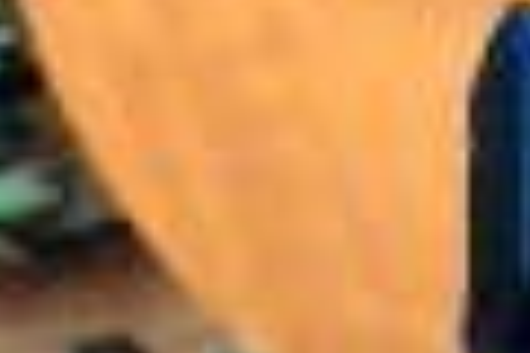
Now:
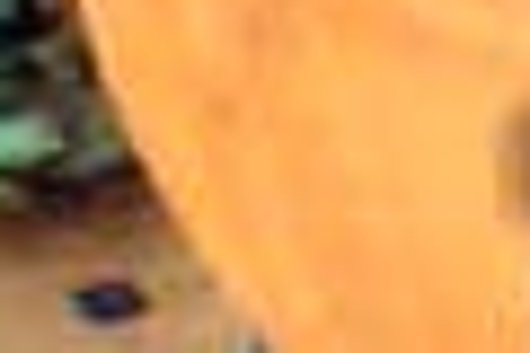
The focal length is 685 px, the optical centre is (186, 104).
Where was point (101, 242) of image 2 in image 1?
[102, 299]
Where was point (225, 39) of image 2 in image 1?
[151, 8]
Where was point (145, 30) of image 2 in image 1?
[82, 16]
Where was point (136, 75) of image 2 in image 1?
[76, 61]
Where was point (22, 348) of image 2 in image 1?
out of view
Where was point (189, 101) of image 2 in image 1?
[123, 76]
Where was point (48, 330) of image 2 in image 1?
out of view
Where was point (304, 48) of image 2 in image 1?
out of view
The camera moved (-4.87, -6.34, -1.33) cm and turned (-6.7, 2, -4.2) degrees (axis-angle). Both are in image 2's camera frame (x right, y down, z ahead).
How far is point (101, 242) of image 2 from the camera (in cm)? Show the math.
Match in image 1: (102, 299)
Lens distortion: too large to triangulate
Depth ≈ 117.7 cm
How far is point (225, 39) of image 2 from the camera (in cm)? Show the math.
Match in image 1: (151, 8)
Lens distortion: small
Without the rotation = (151, 8) rotated by (6.7, -2, 4.2) degrees = (136, -79)
Disparity in y = -79 - 39 = -118 px
Pixels from centre = -79 - 104 = -183 px
Depth = (focal length * move down - pixels from centre * move ahead) / disparity = (685 * (-6.34) - (-183) * (-1.33)) / (-118) = (-4342.9 - 243.39) / (-118) = -4586.29 / (-118) = 38.9 cm
